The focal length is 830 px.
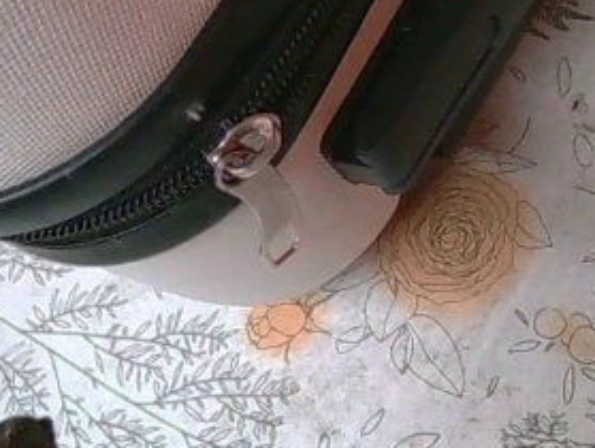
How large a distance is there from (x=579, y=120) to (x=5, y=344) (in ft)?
0.66

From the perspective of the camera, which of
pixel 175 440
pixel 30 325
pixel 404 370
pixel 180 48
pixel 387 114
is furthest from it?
pixel 30 325

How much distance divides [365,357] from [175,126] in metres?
0.12

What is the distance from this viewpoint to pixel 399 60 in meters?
0.17

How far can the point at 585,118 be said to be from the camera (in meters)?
0.23

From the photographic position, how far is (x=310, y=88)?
0.492 feet

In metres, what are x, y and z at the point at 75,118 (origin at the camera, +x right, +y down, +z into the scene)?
(-0.035, -0.017, 0.131)

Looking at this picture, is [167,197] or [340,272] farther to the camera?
[340,272]

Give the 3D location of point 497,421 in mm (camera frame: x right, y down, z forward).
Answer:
(50, 49, 210)

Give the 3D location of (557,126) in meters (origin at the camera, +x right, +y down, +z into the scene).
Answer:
(0.074, -0.028, 0.232)

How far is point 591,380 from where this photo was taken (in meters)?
0.20

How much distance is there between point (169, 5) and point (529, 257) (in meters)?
0.13

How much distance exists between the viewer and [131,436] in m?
0.26

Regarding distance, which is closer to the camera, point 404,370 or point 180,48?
point 180,48

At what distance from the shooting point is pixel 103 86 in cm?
12.9

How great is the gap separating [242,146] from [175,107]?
0.61 inches

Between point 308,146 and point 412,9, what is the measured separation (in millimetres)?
37

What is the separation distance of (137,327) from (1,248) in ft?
0.24

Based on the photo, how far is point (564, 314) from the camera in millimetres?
213

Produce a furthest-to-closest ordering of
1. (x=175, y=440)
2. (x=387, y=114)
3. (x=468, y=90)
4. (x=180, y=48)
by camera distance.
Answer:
(x=175, y=440) > (x=468, y=90) > (x=387, y=114) > (x=180, y=48)

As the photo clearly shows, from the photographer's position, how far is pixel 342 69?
163mm

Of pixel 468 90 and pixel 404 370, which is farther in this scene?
pixel 404 370

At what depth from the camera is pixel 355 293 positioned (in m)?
0.24
